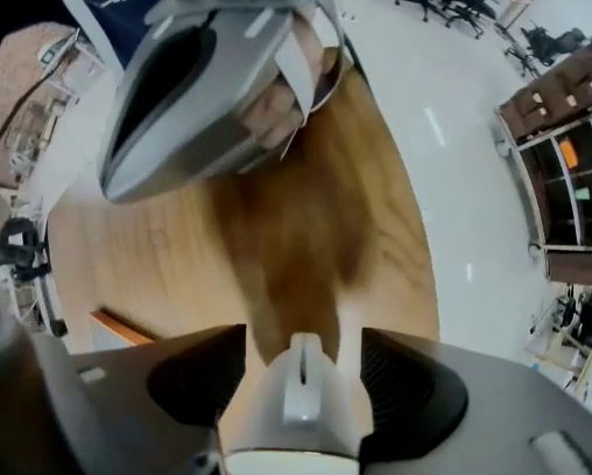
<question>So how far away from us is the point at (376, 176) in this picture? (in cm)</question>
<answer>15</answer>
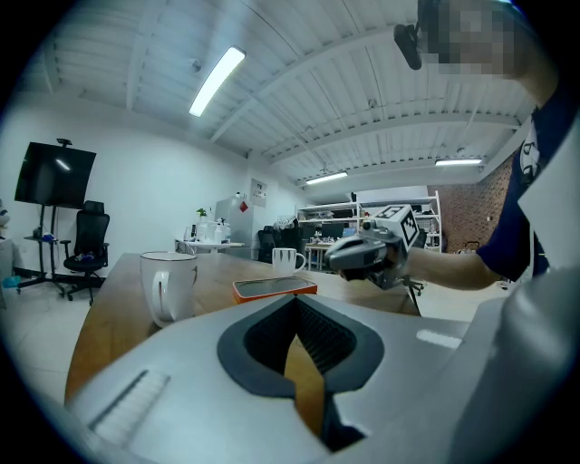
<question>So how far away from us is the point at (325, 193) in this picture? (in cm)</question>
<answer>459</answer>
